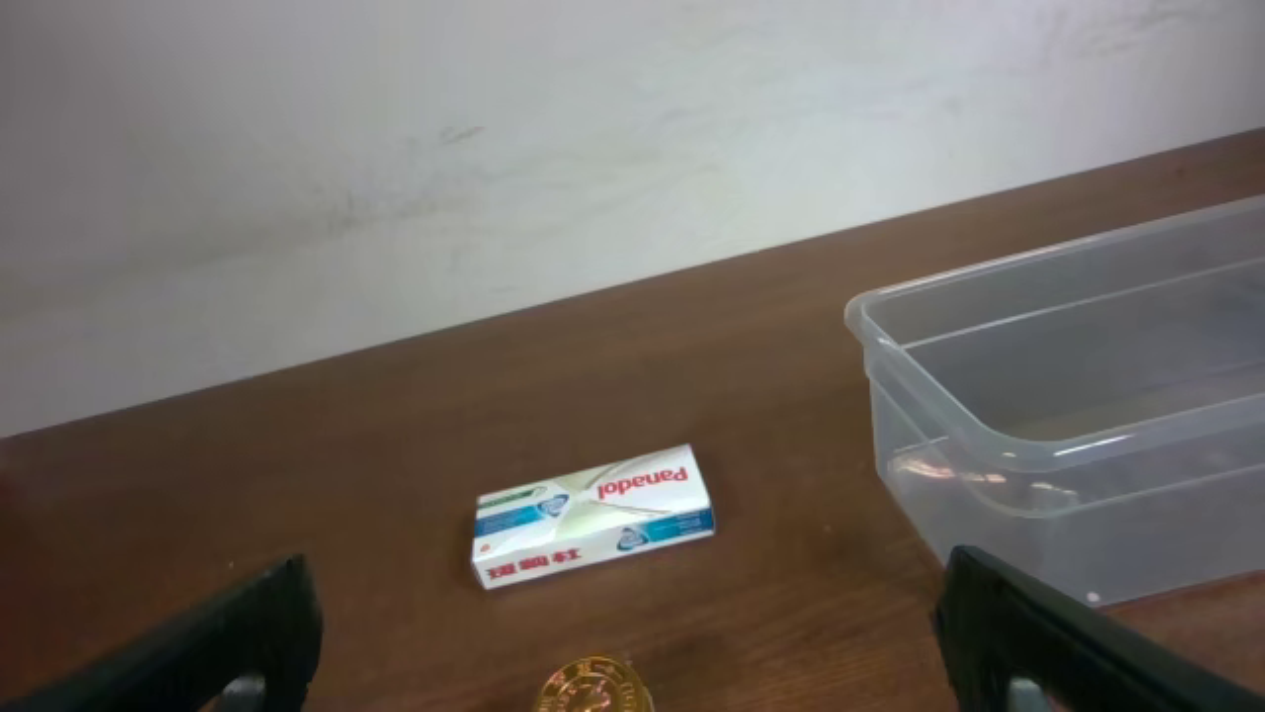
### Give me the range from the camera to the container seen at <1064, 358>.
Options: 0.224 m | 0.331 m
0.331 m

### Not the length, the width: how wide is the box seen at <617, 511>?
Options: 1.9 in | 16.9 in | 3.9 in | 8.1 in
1.9 in

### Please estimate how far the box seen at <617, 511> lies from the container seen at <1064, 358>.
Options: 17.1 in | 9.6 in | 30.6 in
9.6 in

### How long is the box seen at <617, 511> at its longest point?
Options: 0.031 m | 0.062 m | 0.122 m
0.122 m

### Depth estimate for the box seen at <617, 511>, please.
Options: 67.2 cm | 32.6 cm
32.6 cm

